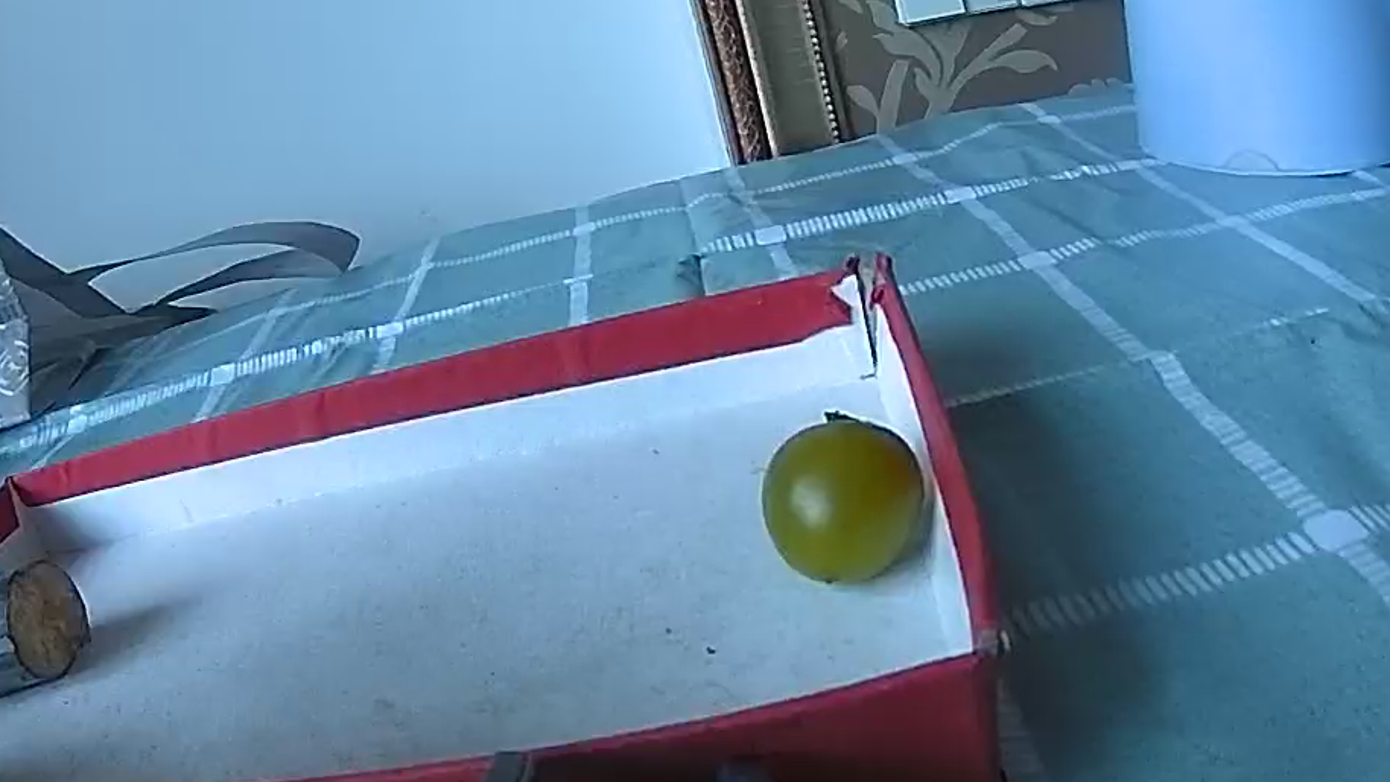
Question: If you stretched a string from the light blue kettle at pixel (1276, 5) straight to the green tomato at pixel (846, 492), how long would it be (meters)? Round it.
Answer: 0.37 m

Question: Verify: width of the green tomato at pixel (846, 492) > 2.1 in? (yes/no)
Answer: no

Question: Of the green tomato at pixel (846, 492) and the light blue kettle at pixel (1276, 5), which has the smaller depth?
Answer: the green tomato

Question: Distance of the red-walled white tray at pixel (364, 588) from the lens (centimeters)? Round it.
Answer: 30 cm

